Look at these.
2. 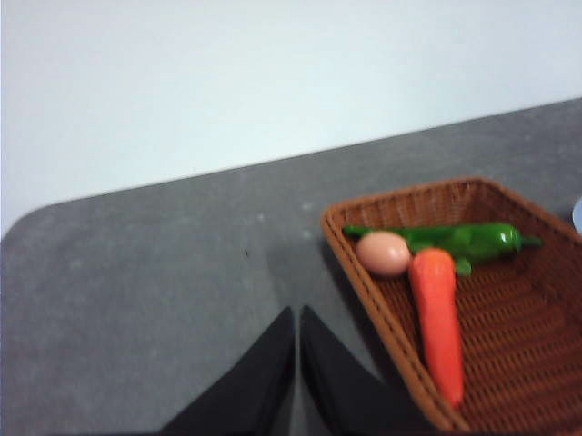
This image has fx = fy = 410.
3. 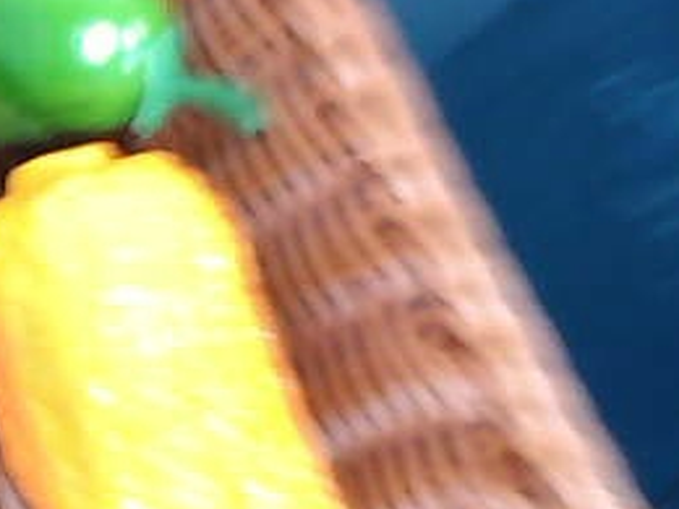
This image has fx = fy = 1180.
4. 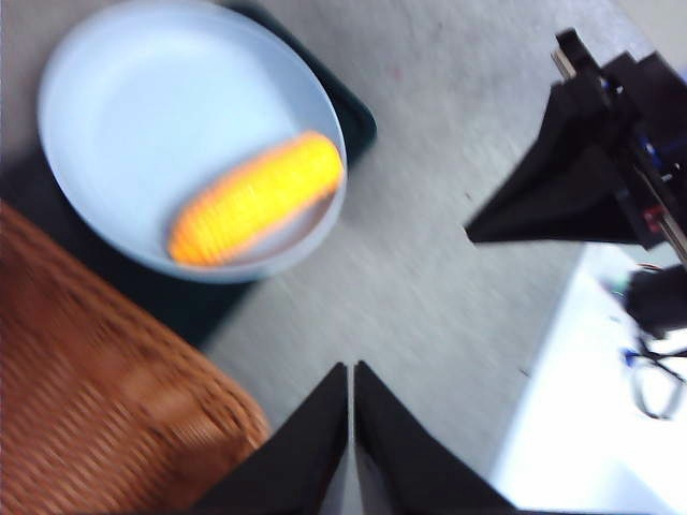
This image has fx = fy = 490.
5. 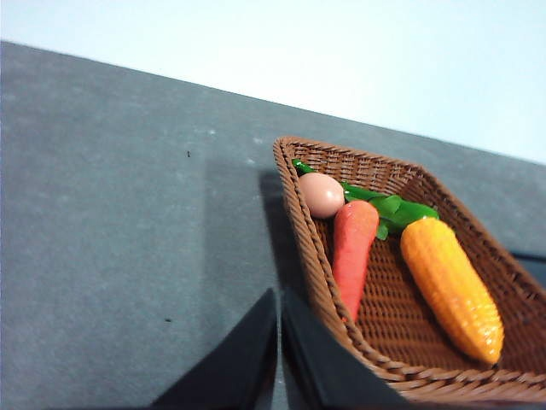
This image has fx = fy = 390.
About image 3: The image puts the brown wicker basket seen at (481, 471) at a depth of 7.7 in.
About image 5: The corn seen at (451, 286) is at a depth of 12.0 in.
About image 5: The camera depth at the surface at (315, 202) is 15.4 in.
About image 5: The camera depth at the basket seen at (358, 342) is 8.1 in.
